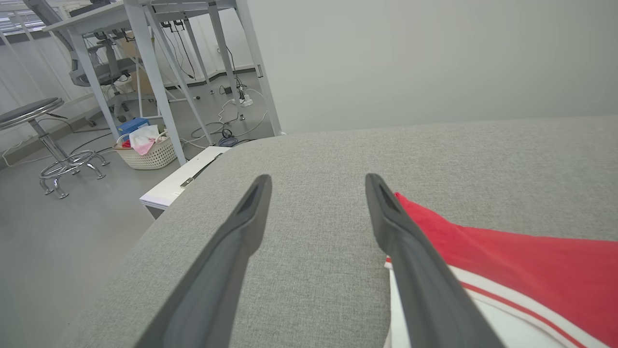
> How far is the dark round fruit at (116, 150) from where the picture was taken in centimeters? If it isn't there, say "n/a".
n/a
> Let me know the depth of the garment at (506, 251). Answer in centimeters. If it isn't there, say "n/a".
18.4
> Locate a stool with one point. If it isn't there, say "n/a".
(54, 148)
> What's the z-distance of the wicker basket from the camera in centimeters? If it isn't there, say "n/a".
124.9
